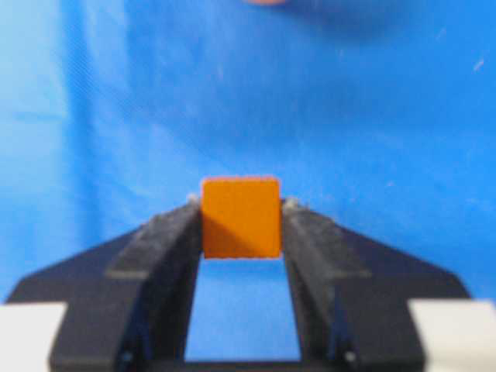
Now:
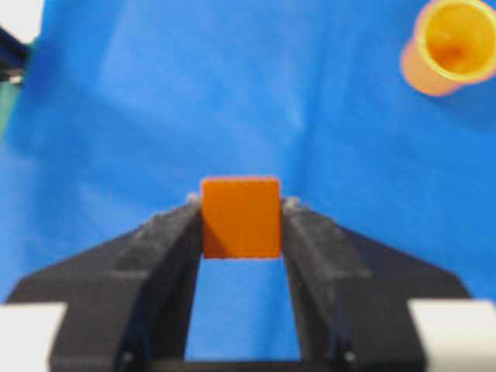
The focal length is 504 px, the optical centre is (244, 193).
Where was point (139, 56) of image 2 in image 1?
out of view
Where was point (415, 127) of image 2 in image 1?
[256, 66]
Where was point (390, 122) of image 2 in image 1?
[214, 67]
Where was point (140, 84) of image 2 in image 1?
out of view
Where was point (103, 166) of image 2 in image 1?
out of view
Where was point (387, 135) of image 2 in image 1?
[213, 90]
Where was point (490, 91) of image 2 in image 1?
out of view
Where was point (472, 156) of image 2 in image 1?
[358, 92]
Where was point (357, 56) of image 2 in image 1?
out of view
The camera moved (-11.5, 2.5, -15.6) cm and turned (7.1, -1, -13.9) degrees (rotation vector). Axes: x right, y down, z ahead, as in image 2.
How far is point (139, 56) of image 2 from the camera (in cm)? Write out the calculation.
In image 1: out of view, so can't triangulate
Depth ≈ 40.6 cm
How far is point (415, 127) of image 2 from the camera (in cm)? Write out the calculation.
In image 1: (256, 66)
Lens distortion: small
Corrected for the turn = (256, 66) rotated by (-7.1, 1, 13.9) degrees = (286, 137)
Parallax in x = 286 - 415 = -129 px
Pixels from centre = 286 - 244 = 42 px
Depth = (focal length × move right - pixels from centre × move ahead) / parallax = (504 × (-11.5) - 42 × (-15.6)) / (-129) = (-5796 - (-655.2)) / (-129) = -5140.8 / (-129) = 39.9 cm
